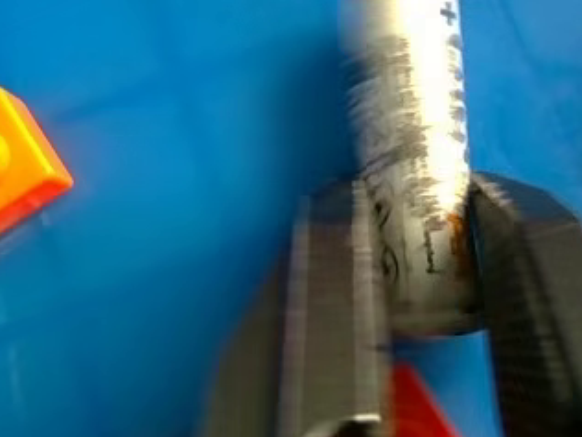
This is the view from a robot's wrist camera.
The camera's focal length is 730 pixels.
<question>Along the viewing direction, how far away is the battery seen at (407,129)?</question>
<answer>0.093 meters</answer>
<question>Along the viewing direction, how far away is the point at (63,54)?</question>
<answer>0.108 meters</answer>
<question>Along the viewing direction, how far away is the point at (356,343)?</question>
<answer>0.066 meters</answer>
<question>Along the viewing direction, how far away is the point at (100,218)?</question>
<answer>0.105 meters</answer>
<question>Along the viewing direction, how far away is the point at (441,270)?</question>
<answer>0.091 meters</answer>
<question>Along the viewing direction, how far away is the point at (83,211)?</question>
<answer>0.105 meters</answer>
